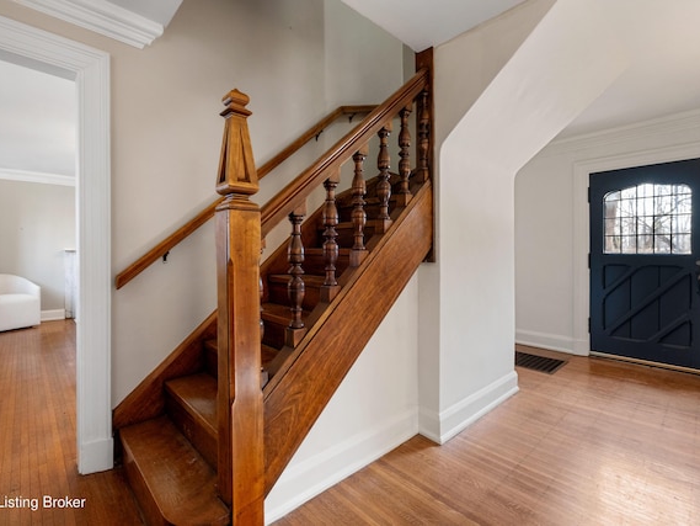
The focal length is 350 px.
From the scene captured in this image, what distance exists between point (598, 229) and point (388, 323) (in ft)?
10.3

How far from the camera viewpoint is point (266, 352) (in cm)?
188

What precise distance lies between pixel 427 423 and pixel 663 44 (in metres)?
2.79

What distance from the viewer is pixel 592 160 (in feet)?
12.7

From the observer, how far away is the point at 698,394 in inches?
114

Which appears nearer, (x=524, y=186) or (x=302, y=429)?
(x=302, y=429)

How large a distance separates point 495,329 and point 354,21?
2.86 meters

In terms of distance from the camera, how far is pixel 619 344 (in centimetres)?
378

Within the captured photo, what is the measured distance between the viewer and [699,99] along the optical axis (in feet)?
10.1

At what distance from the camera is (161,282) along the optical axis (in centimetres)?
202

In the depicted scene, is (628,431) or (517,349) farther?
(517,349)

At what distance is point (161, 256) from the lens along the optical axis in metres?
2.00

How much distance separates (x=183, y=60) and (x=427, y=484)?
269 cm

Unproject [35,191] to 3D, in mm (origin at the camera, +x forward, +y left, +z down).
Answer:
(5830, 5313, -1201)

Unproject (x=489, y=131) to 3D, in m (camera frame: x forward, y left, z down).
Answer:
(2.28, -0.88, -0.84)

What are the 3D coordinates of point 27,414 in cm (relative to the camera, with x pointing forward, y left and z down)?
(237, 221, 104)

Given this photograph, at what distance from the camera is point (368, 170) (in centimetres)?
325

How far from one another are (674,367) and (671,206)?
61.1 inches

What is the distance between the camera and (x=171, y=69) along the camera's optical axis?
6.68ft

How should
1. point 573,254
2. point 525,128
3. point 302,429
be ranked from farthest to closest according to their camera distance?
point 573,254, point 525,128, point 302,429

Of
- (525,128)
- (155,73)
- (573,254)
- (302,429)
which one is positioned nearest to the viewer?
(302,429)

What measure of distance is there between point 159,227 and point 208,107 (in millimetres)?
811
